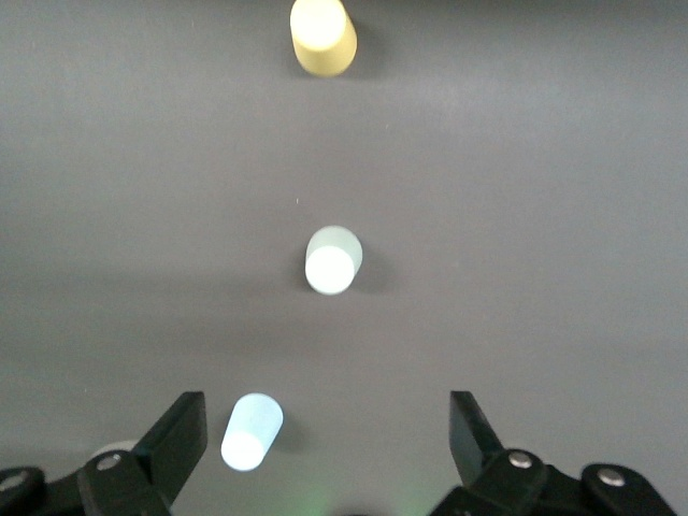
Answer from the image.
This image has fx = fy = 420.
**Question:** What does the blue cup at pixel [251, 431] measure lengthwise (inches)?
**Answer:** Around 4.3in.

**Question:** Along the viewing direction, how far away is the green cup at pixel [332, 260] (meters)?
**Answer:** Around 0.466m.

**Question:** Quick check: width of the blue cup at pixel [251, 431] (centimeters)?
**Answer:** Around 6.8cm.

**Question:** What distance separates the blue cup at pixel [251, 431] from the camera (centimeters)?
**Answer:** Around 54.3cm.

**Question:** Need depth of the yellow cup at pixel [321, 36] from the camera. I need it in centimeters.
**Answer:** Around 41.8cm.

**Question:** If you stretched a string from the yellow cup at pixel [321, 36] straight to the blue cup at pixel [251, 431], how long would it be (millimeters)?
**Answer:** Around 479mm.

